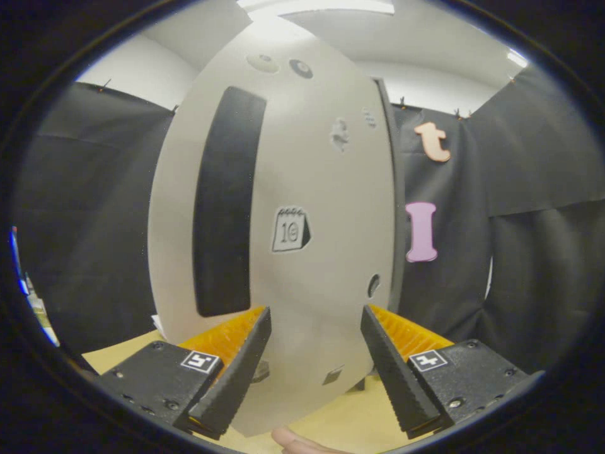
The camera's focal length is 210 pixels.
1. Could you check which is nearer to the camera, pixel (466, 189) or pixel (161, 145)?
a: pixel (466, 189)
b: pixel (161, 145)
a
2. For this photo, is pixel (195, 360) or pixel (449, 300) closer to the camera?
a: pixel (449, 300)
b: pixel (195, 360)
b
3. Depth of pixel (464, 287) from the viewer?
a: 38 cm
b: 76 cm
b
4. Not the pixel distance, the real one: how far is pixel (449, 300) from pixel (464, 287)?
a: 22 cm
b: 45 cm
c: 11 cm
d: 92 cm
c
